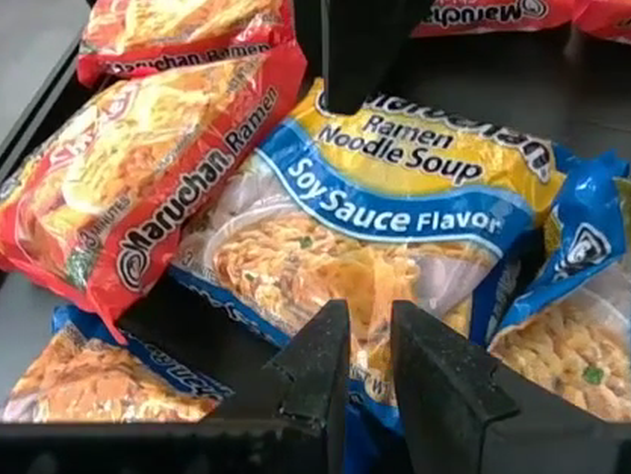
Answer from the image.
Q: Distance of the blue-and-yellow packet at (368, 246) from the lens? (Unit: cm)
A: 14.9 cm
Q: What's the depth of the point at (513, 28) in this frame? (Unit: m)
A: 0.230 m
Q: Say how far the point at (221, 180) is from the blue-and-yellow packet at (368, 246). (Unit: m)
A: 0.070 m
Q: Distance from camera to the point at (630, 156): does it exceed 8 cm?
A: yes
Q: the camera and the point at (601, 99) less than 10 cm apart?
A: no
